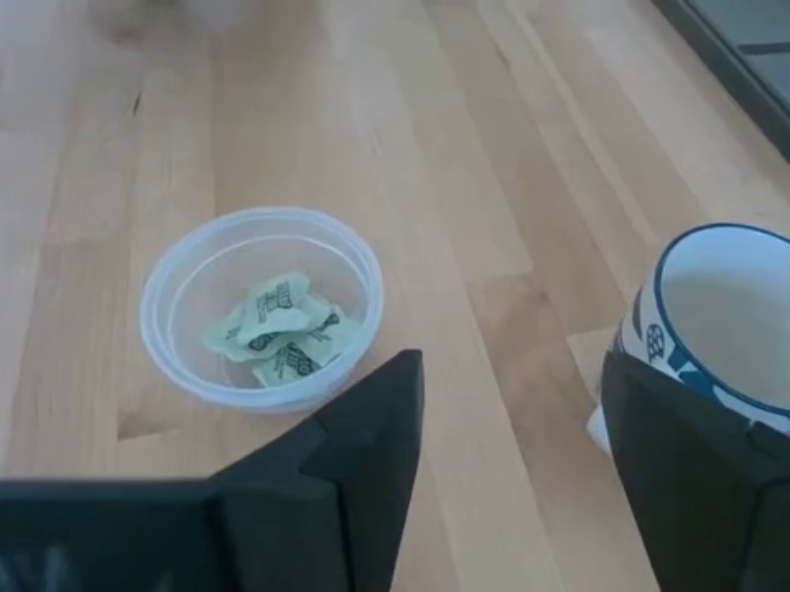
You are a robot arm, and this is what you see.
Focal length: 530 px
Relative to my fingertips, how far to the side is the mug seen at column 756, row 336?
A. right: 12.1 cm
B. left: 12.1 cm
A. right: 12.1 cm
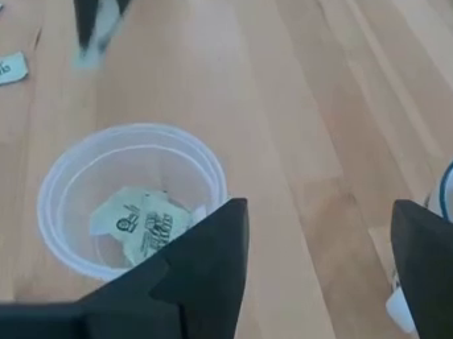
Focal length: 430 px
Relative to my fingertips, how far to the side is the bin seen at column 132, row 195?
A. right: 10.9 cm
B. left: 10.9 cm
B. left: 10.9 cm
